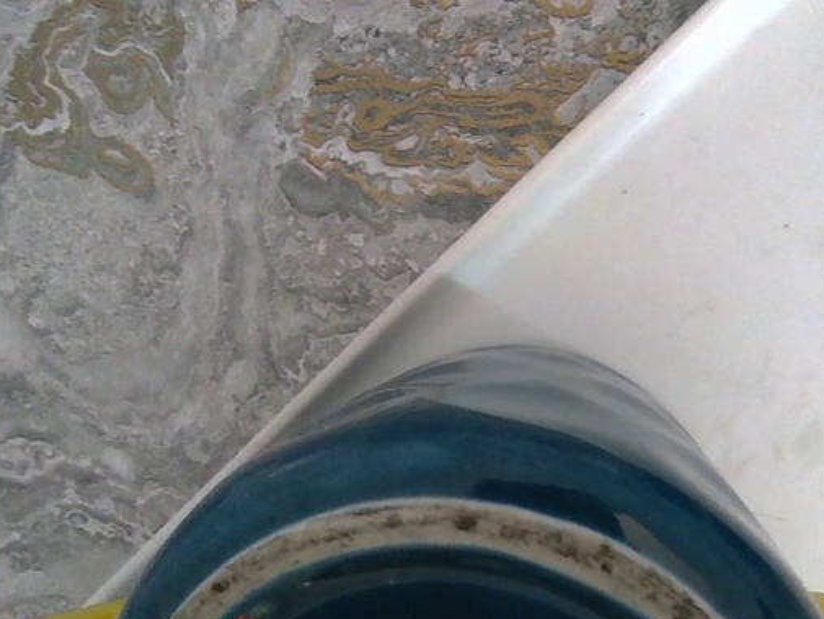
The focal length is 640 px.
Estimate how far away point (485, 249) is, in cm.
13.6
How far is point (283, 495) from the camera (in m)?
0.061
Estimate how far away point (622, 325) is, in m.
0.136
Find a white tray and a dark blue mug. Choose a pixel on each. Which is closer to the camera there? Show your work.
White tray: at (751, 232), depth ≈ 13.1 cm
Dark blue mug: at (493, 575), depth ≈ 5.7 cm
Comparison: 5.7 < 13.1
Closer to the camera: dark blue mug
